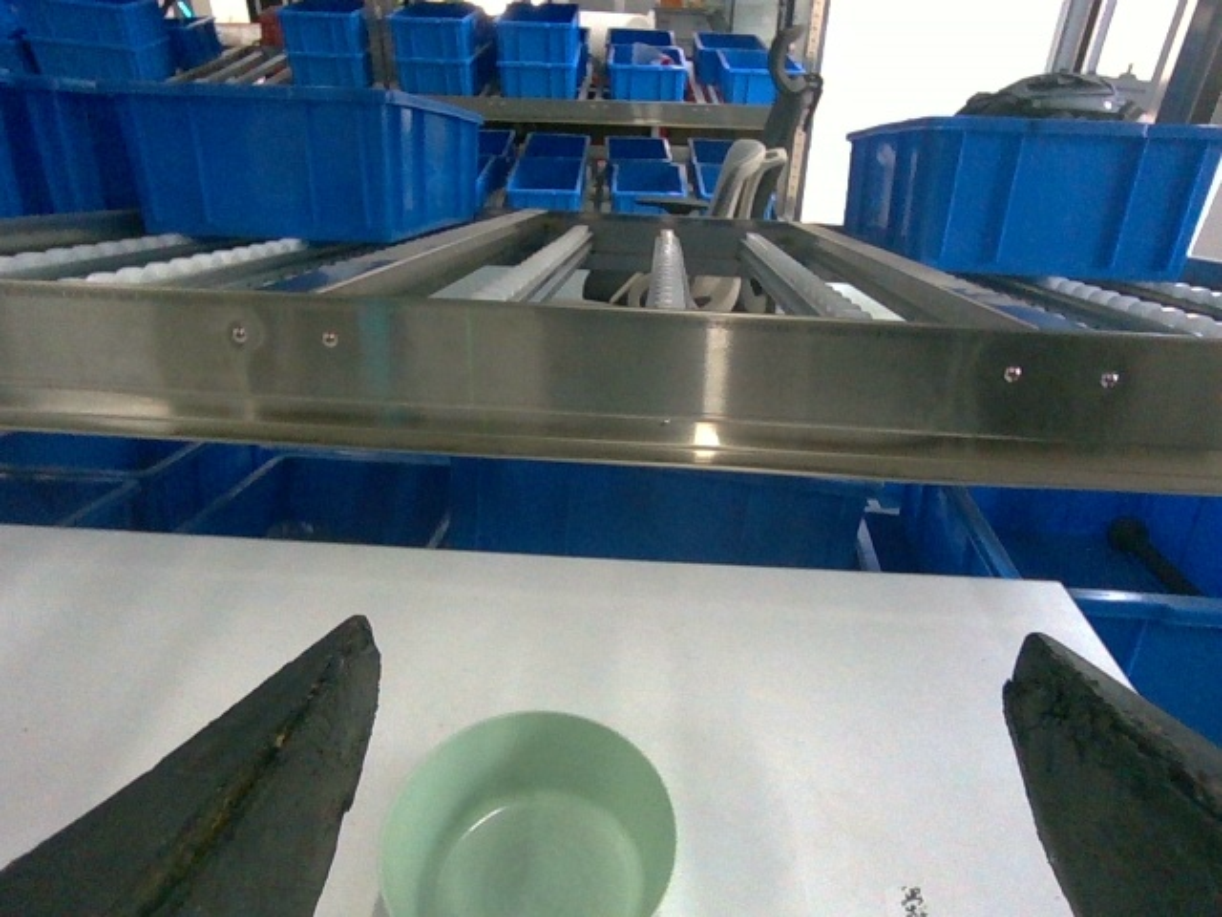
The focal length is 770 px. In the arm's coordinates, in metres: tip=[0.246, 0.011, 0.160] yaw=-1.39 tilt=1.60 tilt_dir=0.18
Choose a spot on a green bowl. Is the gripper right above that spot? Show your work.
Green bowl: at (531, 818)
Going straight down, the gripper lands: below the image
Offset right in the image ≈ -0.050 m
Offset up in the image ≈ 0.165 m
Image right, in the arm's axes = (cos(yaw), sin(yaw)) = (cos(-1.39), sin(-1.39)) = (0.180, -0.984)
Image up, in the arm's axes = (-sin(yaw), cos(yaw)) = (0.984, 0.180)
Move = offset right × image right + offset up × image up = -0.050 × (0.180, -0.984) + 0.165 × (0.984, 0.180) = (0.153, 0.079) m
Goal = tip + move = (0.246, 0.011) + (0.153, 0.079) = (0.399, 0.090) m
Length of the move = √(0.153² + 0.079²) = 0.172 m
Lined up (within 0.02 m)? 0.172 ≥ 0.02, so no
